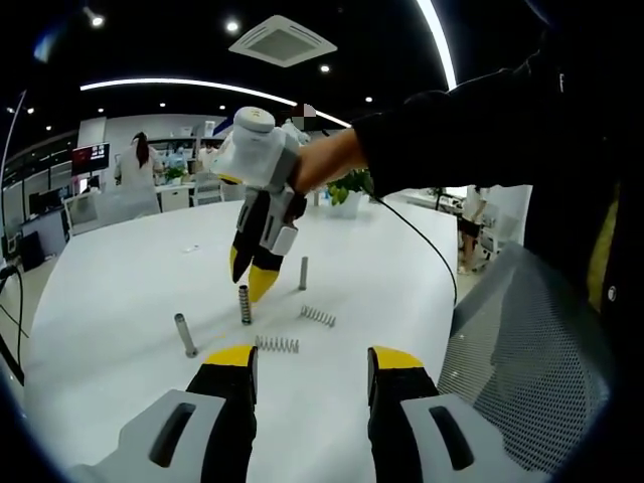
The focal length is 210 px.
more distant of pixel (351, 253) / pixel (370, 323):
pixel (351, 253)
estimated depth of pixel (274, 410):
6.2 in
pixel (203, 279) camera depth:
14.3 in
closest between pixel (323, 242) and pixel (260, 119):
pixel (260, 119)
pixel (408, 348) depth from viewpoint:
9.5 in
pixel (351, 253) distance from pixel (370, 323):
11.0 in
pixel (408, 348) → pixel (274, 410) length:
7.2 in
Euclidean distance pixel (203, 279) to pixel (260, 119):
12.4 in
